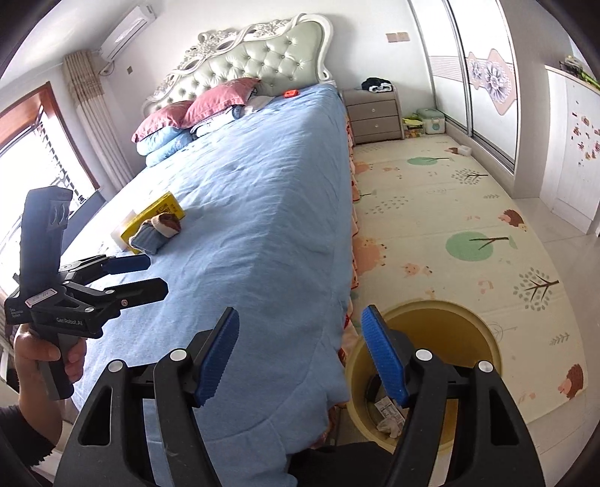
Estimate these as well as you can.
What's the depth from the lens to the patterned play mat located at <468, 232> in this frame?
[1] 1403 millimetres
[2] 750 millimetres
[2] 750 millimetres
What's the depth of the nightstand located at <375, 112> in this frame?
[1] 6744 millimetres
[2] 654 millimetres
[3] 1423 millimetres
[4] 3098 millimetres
[3] 1423 millimetres
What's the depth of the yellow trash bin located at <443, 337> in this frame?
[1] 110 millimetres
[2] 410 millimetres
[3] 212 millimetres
[2] 410 millimetres
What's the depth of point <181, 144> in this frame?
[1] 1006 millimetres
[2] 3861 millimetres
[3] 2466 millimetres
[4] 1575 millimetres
[4] 1575 millimetres
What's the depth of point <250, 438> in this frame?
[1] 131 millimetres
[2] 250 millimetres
[1] 131 millimetres
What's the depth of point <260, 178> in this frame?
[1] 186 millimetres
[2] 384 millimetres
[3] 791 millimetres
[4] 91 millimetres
[2] 384 millimetres
